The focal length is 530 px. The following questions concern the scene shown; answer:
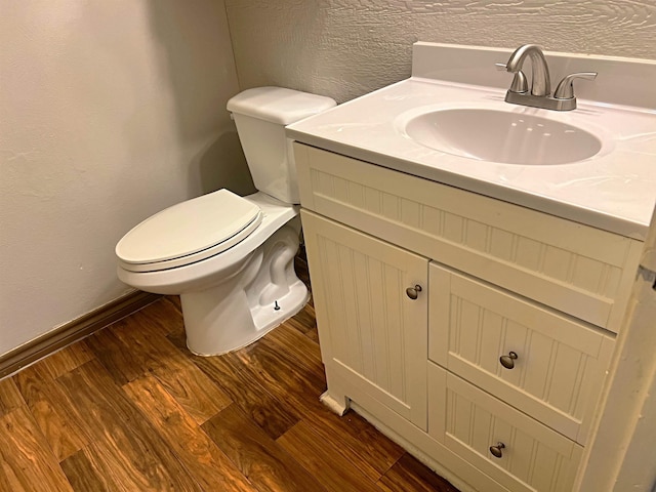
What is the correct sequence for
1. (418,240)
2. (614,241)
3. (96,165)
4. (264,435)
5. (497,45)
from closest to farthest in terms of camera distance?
(614,241) → (418,240) → (497,45) → (264,435) → (96,165)

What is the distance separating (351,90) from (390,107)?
1.51ft

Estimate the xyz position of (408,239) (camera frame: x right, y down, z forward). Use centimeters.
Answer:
(16, -1, 105)

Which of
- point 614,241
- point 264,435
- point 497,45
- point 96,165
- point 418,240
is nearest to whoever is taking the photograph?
point 614,241

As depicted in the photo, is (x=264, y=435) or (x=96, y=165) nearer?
(x=264, y=435)

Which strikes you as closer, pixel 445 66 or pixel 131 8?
pixel 445 66

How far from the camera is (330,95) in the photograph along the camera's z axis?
174 cm

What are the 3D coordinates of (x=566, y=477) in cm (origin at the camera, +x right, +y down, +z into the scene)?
(45, 44, 101)

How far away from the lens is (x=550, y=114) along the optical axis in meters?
1.12

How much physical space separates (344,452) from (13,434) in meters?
0.99

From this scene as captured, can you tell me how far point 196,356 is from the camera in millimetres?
1796

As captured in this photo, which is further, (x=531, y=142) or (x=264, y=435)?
(x=264, y=435)

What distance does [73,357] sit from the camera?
1853 mm

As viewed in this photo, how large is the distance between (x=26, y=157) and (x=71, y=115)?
19 cm

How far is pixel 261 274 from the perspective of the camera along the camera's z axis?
1.89 metres

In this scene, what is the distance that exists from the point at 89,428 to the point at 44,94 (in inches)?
39.6

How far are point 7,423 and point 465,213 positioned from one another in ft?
4.96

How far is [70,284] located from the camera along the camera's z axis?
1853 millimetres

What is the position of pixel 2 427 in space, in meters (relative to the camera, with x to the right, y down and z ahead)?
(-0.98, 0.55, 1.60)

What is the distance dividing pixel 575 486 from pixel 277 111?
1317mm

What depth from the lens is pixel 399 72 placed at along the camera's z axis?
1.50 metres

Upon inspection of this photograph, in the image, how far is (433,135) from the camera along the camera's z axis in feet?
3.97

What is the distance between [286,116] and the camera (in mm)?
1595
